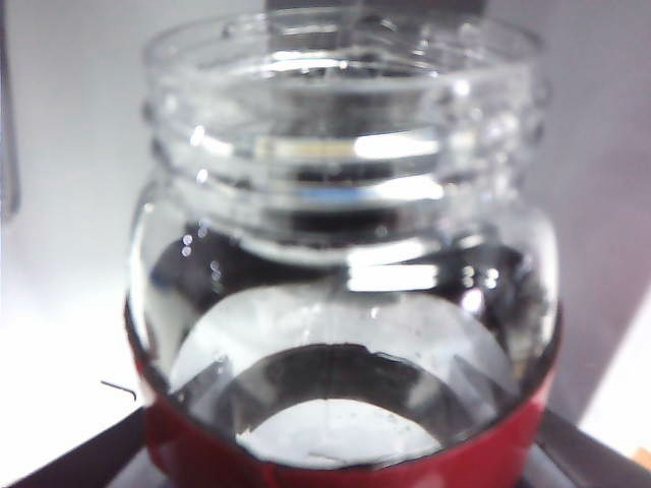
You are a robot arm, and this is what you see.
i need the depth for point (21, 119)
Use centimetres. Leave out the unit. 22.4
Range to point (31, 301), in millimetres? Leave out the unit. 226
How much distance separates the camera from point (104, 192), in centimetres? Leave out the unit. 25.2
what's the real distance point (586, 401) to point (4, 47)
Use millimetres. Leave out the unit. 369
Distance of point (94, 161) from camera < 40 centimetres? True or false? True.
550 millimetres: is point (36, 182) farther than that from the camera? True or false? False.
